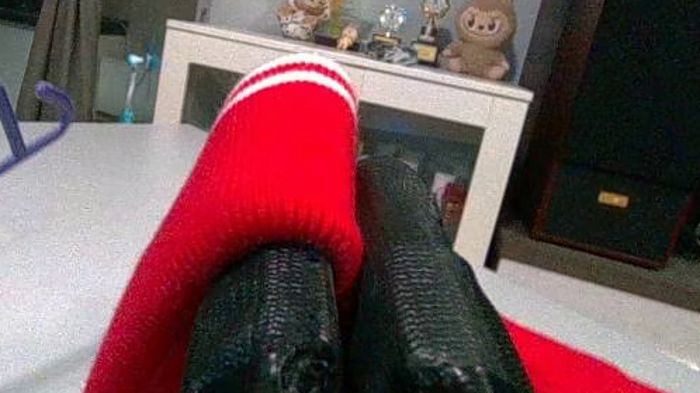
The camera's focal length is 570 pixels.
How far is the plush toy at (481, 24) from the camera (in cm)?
121.7
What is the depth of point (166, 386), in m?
0.07
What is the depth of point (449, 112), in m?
1.05
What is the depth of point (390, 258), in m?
0.07
